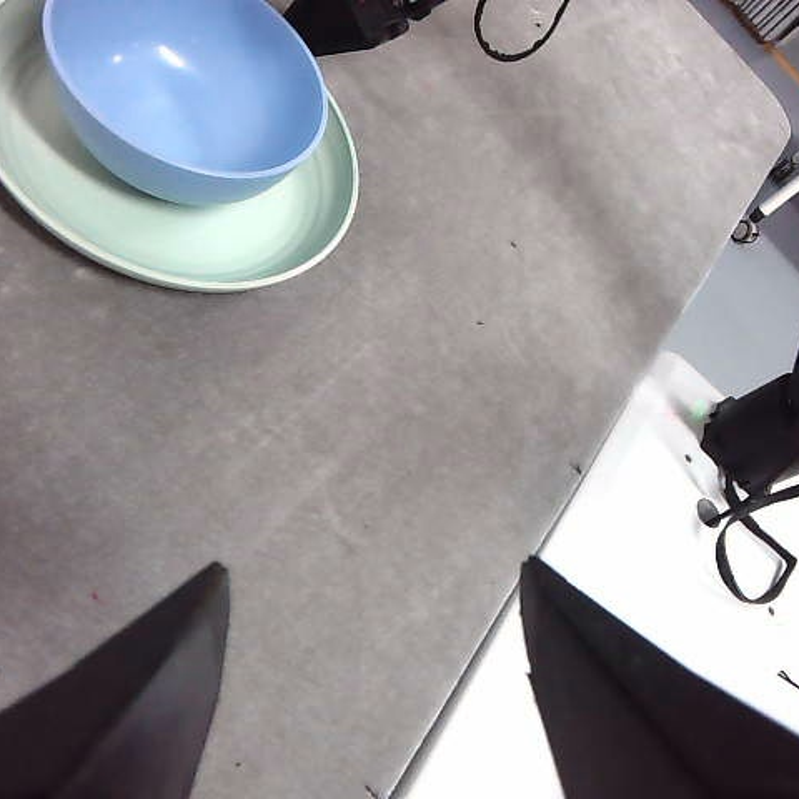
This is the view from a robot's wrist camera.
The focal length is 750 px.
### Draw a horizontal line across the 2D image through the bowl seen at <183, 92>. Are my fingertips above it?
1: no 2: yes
1

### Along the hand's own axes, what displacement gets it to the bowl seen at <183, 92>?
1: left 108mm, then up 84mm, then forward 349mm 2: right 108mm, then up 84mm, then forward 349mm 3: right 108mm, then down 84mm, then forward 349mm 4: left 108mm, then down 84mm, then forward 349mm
1

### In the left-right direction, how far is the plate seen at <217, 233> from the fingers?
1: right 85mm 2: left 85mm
2

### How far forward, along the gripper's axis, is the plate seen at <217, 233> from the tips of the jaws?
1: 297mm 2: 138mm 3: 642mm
1

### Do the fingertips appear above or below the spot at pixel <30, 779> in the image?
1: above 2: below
1

